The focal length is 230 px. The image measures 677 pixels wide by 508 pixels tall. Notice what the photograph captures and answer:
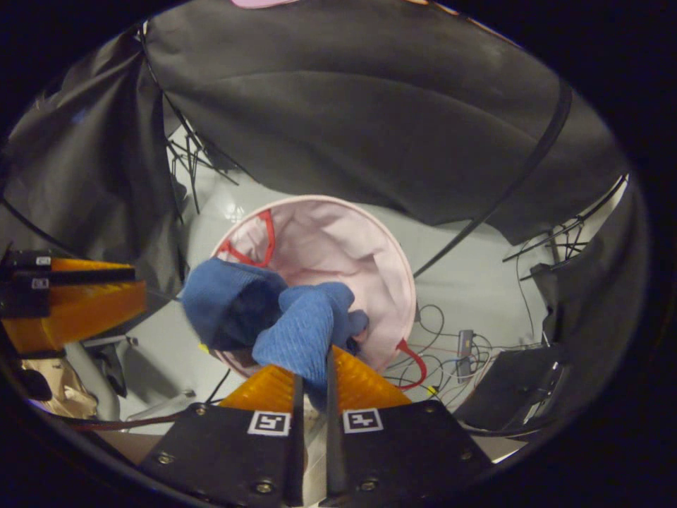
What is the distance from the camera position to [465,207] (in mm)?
744

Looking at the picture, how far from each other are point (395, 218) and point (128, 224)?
3.473ft

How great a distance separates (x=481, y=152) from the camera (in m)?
0.471

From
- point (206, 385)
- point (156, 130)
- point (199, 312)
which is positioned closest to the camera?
point (199, 312)

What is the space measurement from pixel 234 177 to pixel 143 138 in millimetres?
529

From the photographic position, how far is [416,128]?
484 millimetres

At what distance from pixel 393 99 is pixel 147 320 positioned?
1239mm

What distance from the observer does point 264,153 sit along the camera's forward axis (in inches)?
28.22

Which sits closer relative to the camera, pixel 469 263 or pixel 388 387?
pixel 388 387

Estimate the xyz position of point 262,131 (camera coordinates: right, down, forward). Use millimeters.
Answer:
(-233, -459, 605)

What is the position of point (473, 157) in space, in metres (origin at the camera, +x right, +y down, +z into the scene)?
(0.394, -0.308, 0.501)

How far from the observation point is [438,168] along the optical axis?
0.605m

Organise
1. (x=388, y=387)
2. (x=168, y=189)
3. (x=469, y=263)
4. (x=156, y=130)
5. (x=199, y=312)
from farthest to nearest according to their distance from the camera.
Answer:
(x=469, y=263) → (x=168, y=189) → (x=156, y=130) → (x=199, y=312) → (x=388, y=387)

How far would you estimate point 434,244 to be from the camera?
0.925 meters

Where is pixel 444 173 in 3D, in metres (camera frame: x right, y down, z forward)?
(0.343, -0.286, 0.617)

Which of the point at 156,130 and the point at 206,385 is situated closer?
the point at 156,130

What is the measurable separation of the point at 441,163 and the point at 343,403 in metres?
0.699

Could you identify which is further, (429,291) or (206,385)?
(429,291)

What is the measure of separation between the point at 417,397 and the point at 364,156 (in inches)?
39.57

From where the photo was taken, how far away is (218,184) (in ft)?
3.041

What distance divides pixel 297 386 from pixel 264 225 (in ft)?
1.053

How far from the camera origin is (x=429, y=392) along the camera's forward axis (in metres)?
0.680

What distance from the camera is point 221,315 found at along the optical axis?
0.734ft
